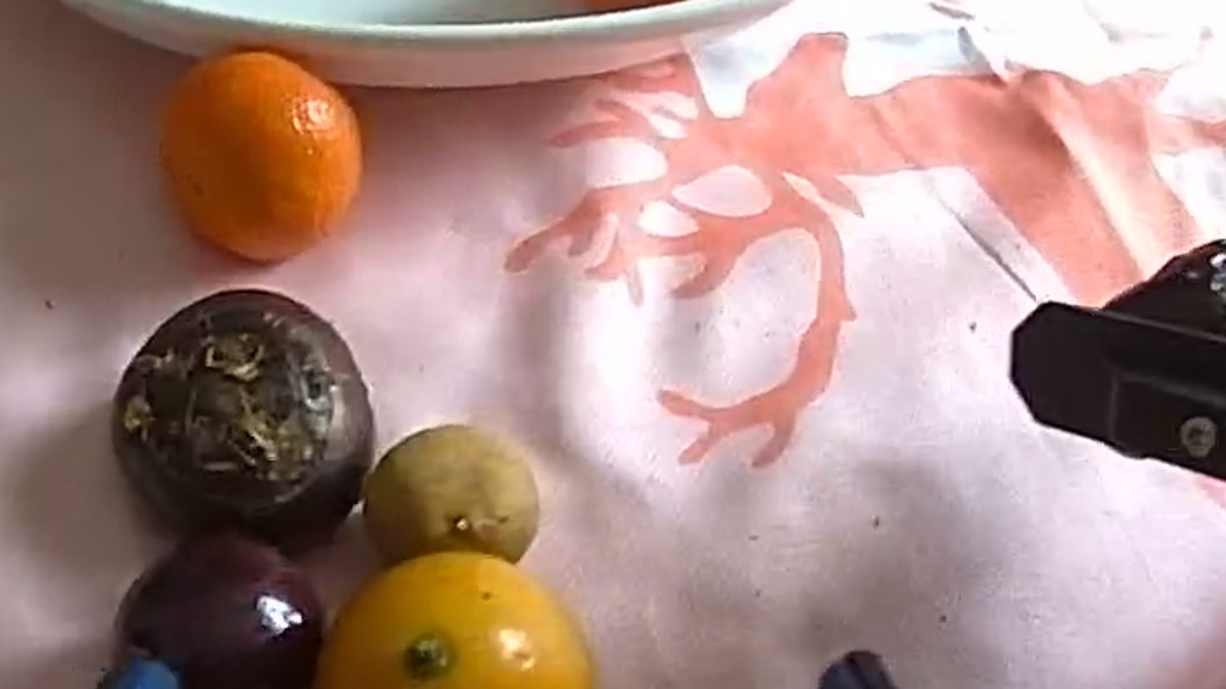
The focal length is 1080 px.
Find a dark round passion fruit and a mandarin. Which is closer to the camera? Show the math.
Dark round passion fruit: pixel (245, 412), depth ≈ 15.4 cm
Mandarin: pixel (262, 154), depth ≈ 17.5 cm
Comparison: 15.4 < 17.5
Answer: dark round passion fruit
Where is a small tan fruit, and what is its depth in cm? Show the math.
Location: (450, 494)
Endpoints: (362, 496), (539, 492)
Size in pixels = √((539 − 362)² + (496 − 492)²) = 177 px
Actual size ≈ 2.5 cm
Depth = focal length × actual size ÷ size in pixels = 1080 × 2.5 ÷ 177 = 15.3 cm
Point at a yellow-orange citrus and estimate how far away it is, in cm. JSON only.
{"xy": [454, 682], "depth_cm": 12.1}
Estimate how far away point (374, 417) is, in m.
0.18
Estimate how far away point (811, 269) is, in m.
0.20
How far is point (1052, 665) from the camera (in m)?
0.16
